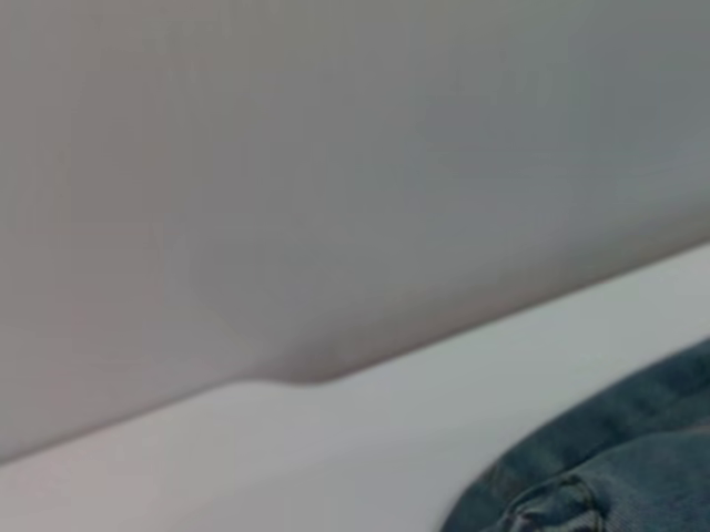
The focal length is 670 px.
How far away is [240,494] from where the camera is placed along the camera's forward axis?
32.4cm

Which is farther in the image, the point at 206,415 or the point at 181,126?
the point at 206,415

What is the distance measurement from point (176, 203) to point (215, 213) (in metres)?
0.019

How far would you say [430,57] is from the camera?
0.306 m

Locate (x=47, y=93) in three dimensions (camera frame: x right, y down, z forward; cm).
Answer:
(-11.3, -6.6, 25.6)

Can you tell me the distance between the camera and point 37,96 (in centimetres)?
25.5

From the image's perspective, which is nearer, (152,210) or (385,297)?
(152,210)

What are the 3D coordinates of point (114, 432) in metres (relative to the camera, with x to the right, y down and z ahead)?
(-0.125, 0.088, 0.366)

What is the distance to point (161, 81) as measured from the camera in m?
0.268

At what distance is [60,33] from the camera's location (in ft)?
0.801

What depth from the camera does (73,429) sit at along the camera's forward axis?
1.195ft

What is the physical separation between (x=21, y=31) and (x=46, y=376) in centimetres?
17.2

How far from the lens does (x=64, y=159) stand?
274 millimetres

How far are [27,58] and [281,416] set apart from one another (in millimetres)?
207

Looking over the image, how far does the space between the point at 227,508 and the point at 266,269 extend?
0.117m

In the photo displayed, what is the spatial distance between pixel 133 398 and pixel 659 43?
0.334 meters

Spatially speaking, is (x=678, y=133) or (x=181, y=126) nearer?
(x=181, y=126)

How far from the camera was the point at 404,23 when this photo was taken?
0.291 meters

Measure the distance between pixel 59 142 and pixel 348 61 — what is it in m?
0.123

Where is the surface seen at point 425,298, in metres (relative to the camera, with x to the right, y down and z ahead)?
(0.047, 0.018, 0.408)

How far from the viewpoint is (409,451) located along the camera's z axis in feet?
1.091
